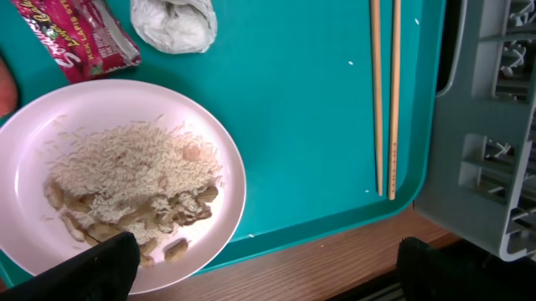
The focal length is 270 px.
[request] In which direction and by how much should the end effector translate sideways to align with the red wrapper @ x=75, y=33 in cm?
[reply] I'd say 12.8 cm to the left.
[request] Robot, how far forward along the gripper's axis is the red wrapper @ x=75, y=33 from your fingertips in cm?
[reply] Around 12.5 cm to go.
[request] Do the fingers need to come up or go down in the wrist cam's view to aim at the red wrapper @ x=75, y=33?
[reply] Move up in the image.
